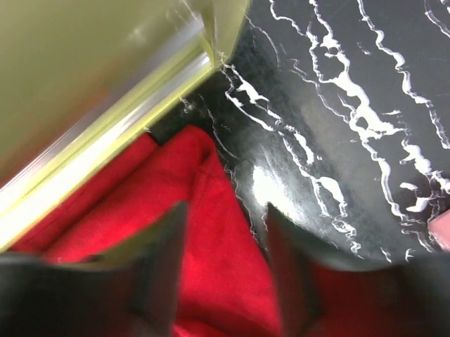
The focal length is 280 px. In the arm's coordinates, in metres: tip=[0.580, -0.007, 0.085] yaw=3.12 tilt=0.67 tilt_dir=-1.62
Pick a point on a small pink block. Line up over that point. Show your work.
Small pink block: pixel (439, 226)
Going straight down, the gripper lands at: (224, 180)
Gap right in the image ~ 0.178 m
Gap up in the image ~ -0.042 m
Image right, in the arm's axes = (cos(yaw), sin(yaw)) = (cos(3.12), sin(3.12)) = (-1.000, 0.022)
Image up, in the arm's axes = (-sin(yaw), cos(yaw)) = (-0.022, -1.000)
Move = gap right * image right + gap up * image up = 0.178 * (-1.000, 0.022) + (-0.042) * (-0.022, -1.000) = (-0.177, 0.046) m
New position = tip + move = (0.580, -0.007) + (-0.177, 0.046) = (0.403, 0.039) m
Distance to move = sqrt((-0.177)**2 + 0.046**2) = 0.183 m
Lined up to begin with (within 0.02 m)? 0.183 >= 0.02, so no
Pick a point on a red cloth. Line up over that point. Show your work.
Red cloth: pixel (227, 293)
Going straight down, the gripper lands at: (224, 180)
Gap right in the image ~ 0.001 m
Gap up in the image ~ -0.100 m
Image right, in the arm's axes = (cos(yaw), sin(yaw)) = (cos(3.12), sin(3.12)) = (-1.000, 0.022)
Image up, in the arm's axes = (-sin(yaw), cos(yaw)) = (-0.022, -1.000)
Move = gap right * image right + gap up * image up = 0.001 * (-1.000, 0.022) + (-0.100) * (-0.022, -1.000) = (0.001, 0.100) m
New position = tip + move = (0.580, -0.007) + (0.001, 0.100) = (0.581, 0.093) m
Distance to move = sqrt(0.001**2 + 0.100**2) = 0.100 m
Lined up to begin with (within 0.02 m)? 0.100 >= 0.02, so no
